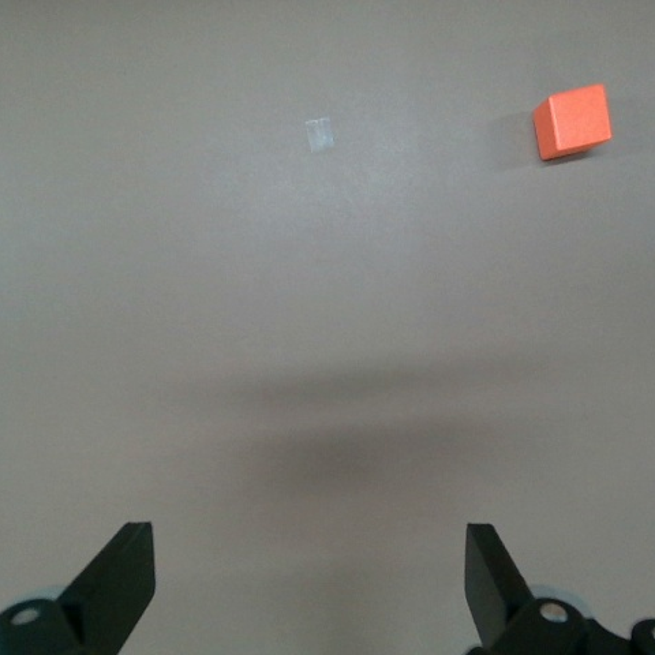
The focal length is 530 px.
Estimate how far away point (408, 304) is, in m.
0.544
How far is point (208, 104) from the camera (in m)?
0.526
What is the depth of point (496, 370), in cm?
54.9
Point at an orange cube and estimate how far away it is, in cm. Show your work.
Location: (572, 120)
Edges: (564, 92), (579, 152)
Size in pixels = sqrt((579 - 564)^2 + (152 - 92)^2) = 62 px
Actual size ≈ 5.4 cm
Distance = focal length * actual size / size in pixels = 530 * 5.4 / 62 = 46.2 cm
